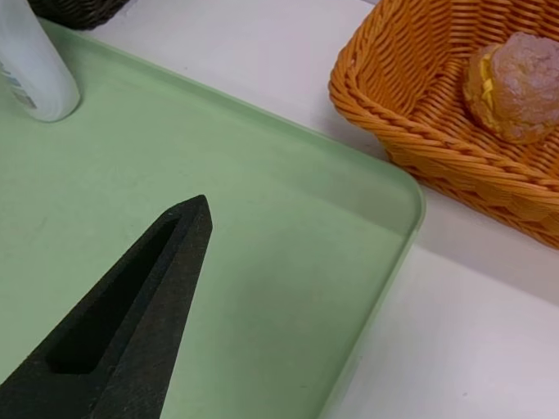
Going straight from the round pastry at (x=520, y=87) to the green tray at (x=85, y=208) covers 29.5 centimetres.
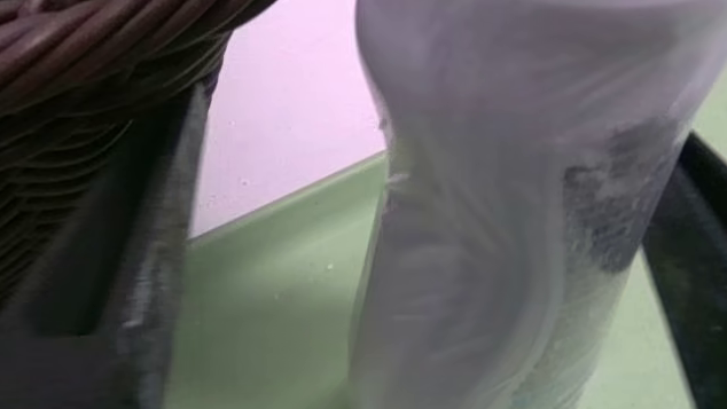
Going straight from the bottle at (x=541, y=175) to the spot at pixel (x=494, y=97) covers 1.1 centimetres.
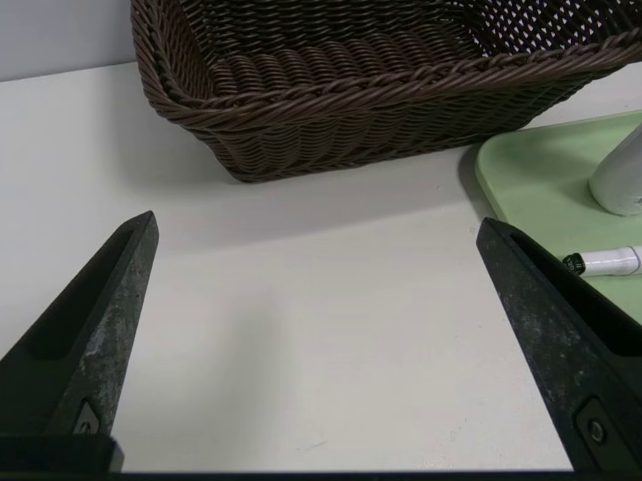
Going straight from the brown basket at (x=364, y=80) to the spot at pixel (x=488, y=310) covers 15.2 centimetres.
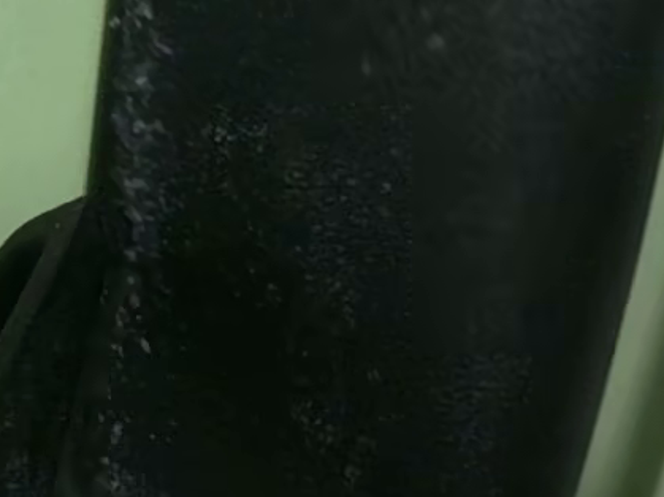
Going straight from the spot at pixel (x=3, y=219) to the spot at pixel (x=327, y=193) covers 7.1 centimetres.
